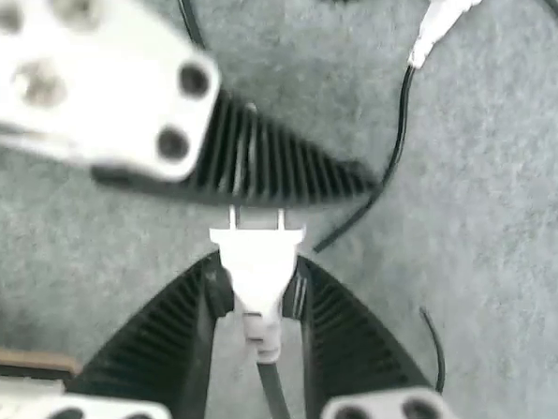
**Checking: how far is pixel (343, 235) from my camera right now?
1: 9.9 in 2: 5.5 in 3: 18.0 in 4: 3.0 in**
1

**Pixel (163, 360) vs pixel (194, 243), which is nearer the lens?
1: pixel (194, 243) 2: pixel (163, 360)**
2

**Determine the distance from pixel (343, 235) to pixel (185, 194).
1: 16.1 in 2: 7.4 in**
2

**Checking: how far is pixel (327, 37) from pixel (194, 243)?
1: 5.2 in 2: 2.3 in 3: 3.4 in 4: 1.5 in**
1

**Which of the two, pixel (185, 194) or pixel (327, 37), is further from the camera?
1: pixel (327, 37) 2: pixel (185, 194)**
1

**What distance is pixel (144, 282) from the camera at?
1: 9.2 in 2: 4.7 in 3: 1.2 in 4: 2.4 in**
1

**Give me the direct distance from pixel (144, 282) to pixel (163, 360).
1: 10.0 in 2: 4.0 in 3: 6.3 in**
3

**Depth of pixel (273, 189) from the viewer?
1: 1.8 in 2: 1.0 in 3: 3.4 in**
3

